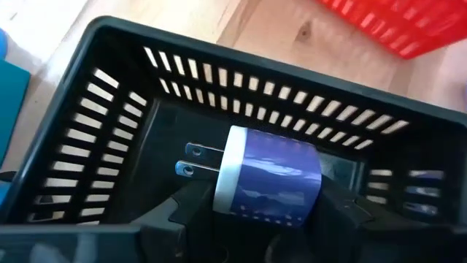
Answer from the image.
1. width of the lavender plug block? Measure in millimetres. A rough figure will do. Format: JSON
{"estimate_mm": 34}
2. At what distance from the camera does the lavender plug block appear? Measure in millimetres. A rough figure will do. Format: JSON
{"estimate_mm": 80}
